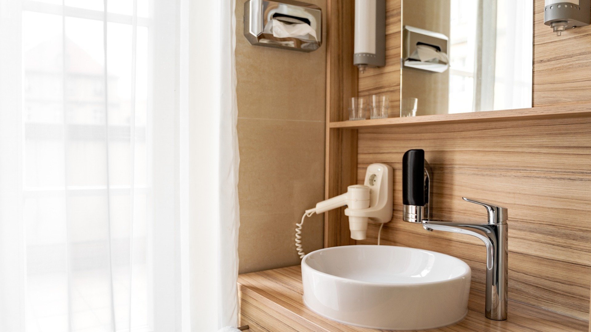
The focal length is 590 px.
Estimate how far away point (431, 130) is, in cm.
154.7
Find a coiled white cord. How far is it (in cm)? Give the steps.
Location: (299, 234)
Edge pixels: (299, 257), (305, 212)
Size in the image = sqrt((305 - 299)^2 + (257 - 212)^2) = 45 px
True size: about 13.1 cm
Distance = focal length * true size / size in the image = 590 * 13.1 / 45 = 171.8 cm
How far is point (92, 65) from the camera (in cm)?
133.3
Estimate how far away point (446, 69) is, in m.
1.513
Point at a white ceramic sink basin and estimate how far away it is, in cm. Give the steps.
Location: (386, 286)
Edge pixels: (303, 279), (468, 294)
Size in the image = sqrt((468 - 303)^2 + (294 - 279)^2) = 166 px
True size: about 35.2 cm
Distance = focal length * true size / size in the image = 590 * 35.2 / 166 = 125.1 cm
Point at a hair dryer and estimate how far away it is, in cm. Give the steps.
Location: (359, 203)
Edge pixels: (295, 244), (392, 182)
Size in the image = sqrt((392 - 295)^2 + (244 - 182)^2) = 115 px
True size: about 31.6 cm
Distance = focal length * true size / size in the image = 590 * 31.6 / 115 = 162.1 cm
